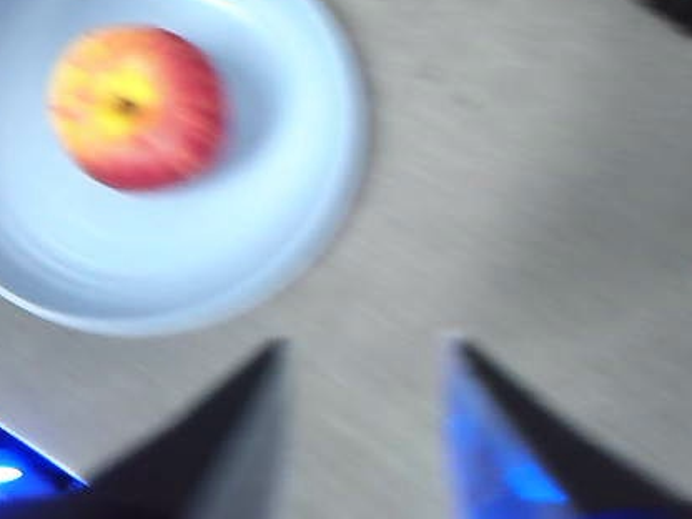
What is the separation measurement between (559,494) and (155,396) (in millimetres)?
305

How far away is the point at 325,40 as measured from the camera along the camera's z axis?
0.371 meters

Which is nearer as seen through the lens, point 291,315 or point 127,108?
point 127,108

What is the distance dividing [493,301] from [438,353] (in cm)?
3.8

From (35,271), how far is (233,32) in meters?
0.153

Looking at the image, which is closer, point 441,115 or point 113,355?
point 113,355

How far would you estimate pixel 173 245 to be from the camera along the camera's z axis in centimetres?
37.0

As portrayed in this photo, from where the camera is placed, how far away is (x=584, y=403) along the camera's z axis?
1.243 ft

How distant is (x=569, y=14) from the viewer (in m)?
0.400

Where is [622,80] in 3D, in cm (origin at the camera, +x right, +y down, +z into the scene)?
(15.0, -9.7, 39.8)

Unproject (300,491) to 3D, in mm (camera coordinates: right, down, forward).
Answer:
(-21, 109, 364)

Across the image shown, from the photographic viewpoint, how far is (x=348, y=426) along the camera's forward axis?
369 millimetres

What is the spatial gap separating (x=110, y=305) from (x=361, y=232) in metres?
0.124

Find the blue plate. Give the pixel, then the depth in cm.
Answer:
(263, 198), 37.4 cm

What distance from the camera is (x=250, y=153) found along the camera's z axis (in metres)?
0.379

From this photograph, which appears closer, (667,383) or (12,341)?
(12,341)

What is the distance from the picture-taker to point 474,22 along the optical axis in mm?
396

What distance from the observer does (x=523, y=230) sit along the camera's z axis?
38.5 centimetres

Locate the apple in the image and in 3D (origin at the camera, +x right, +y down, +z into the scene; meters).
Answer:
[137, 107], at (-0.087, -0.063, 0.312)
